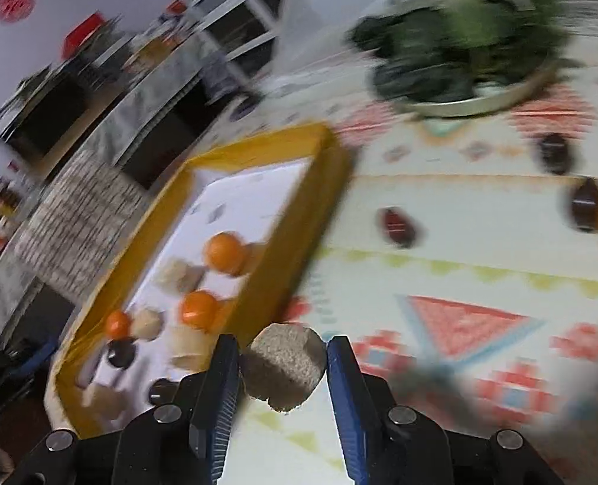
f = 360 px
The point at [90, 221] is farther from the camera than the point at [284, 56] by 44 centimeters.
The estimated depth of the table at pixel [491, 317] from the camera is 16 centimeters.
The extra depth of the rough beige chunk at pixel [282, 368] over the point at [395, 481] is 4 centimeters.
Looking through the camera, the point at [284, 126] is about 44 centimeters away.
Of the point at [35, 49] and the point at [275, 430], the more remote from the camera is the point at [35, 49].
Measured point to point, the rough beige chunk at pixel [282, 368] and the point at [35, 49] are 206 centimeters apart.
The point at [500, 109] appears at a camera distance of 24 centimeters.
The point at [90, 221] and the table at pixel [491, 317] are 106 centimeters apart.
